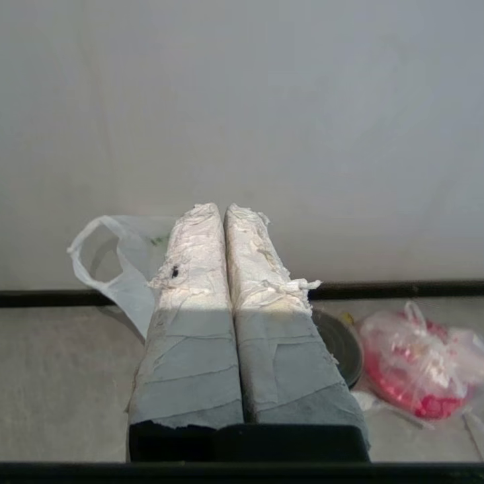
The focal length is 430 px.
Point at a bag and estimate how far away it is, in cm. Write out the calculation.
Location: (434, 370)
Edges: (372, 389), (472, 331)
Apparent size = √((472 - 372)² + (389 - 331)²) = 116 px
Actual size ≈ 20.2 cm
Depth = focal length × actual size / apparent size = 430 × 20.2 / 116 = 74.9 cm
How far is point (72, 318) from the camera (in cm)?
88.5
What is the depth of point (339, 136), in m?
0.633
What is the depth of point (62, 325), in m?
0.875
